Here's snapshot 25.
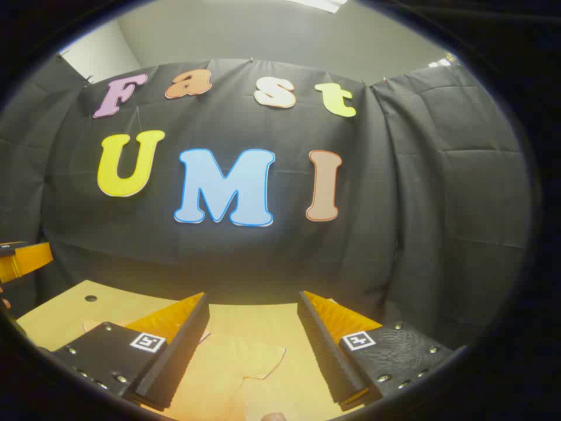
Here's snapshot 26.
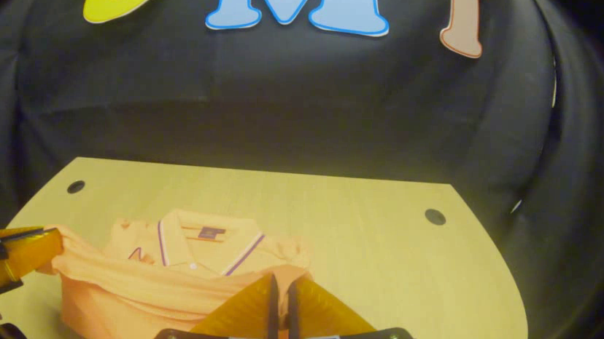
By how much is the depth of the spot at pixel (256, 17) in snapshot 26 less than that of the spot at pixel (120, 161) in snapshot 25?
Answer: 0.175 metres
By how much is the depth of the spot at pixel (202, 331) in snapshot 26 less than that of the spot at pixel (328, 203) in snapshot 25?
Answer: 0.638 metres
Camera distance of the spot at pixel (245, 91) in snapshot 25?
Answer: about 0.674 metres
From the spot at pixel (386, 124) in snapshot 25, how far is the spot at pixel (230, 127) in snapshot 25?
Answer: about 0.779 metres
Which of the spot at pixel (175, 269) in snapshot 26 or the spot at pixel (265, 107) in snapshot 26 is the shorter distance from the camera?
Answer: the spot at pixel (175, 269) in snapshot 26
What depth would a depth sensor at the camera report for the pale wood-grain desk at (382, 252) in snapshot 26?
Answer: about 0.356 metres
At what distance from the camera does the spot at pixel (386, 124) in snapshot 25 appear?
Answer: about 0.761 metres
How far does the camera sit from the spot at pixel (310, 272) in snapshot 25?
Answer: about 0.693 metres
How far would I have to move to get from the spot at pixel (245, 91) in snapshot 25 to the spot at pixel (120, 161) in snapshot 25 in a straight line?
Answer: about 0.644 metres
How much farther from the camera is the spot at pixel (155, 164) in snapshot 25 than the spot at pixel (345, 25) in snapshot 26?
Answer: 0.207 metres
